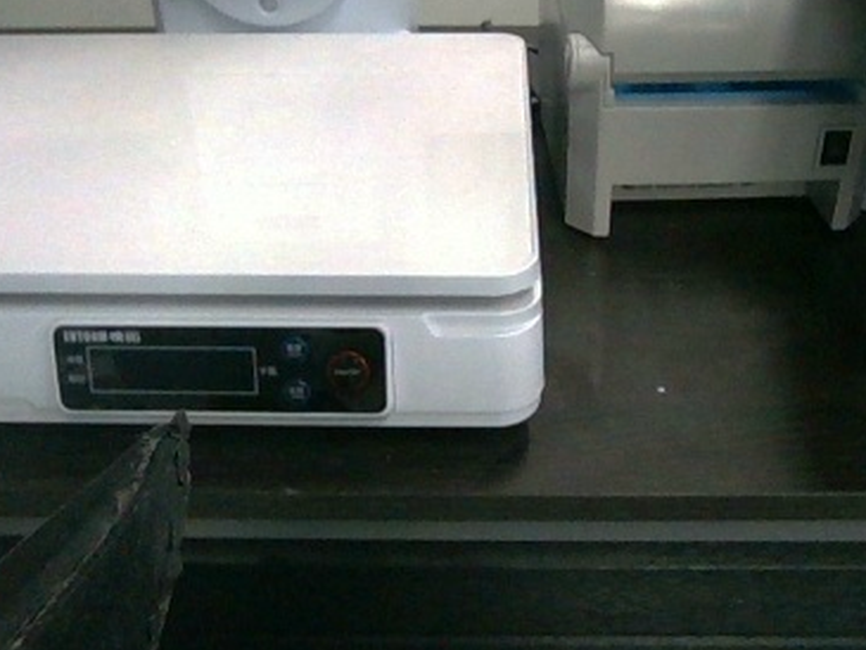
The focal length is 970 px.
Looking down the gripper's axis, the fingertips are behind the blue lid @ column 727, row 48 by 40.8 centimeters.
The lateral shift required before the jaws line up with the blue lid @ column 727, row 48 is 11.1 centimeters to the right.
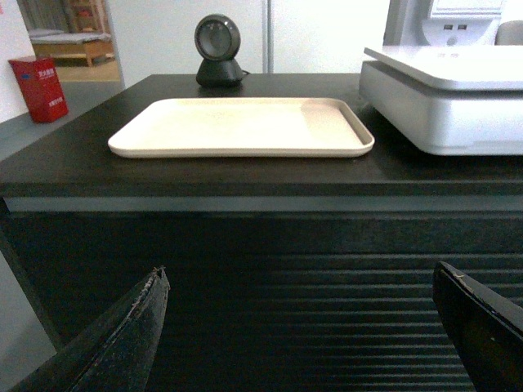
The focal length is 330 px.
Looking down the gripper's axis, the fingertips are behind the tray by 37.5 centimeters.
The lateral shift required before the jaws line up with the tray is 3.9 centimeters to the left.
